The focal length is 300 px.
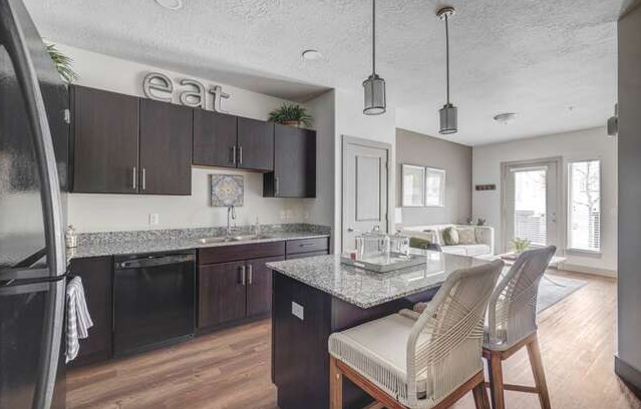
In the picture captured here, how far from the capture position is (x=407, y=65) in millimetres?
3010

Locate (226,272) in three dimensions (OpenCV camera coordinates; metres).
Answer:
(-0.92, 0.66, 2.94)

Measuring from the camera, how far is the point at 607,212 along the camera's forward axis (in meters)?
5.15

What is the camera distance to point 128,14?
224 centimetres

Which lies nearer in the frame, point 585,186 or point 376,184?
point 376,184

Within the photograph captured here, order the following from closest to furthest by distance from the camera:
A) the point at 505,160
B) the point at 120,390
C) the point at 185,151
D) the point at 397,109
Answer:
the point at 120,390 → the point at 185,151 → the point at 397,109 → the point at 505,160

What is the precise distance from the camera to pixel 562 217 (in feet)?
18.6

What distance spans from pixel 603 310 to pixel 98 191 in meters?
5.50

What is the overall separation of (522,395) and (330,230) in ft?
7.51

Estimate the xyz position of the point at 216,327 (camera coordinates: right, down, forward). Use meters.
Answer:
(-1.03, 1.21, 2.96)

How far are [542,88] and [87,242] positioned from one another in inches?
203

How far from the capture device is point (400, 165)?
543 cm

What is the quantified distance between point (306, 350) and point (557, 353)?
2338mm

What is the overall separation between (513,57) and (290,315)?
3048 millimetres

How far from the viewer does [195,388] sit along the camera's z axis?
2.08 meters

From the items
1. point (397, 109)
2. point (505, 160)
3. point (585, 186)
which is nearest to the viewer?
point (397, 109)

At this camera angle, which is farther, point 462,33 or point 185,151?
point 185,151

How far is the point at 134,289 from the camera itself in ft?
8.04

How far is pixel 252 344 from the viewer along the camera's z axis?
8.96ft

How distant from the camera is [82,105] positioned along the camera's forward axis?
2.46 metres

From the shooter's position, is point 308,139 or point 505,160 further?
point 505,160

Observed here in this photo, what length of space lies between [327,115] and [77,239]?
2.86 m

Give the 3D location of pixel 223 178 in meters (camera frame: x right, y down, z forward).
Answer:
(-1.14, -0.30, 3.53)
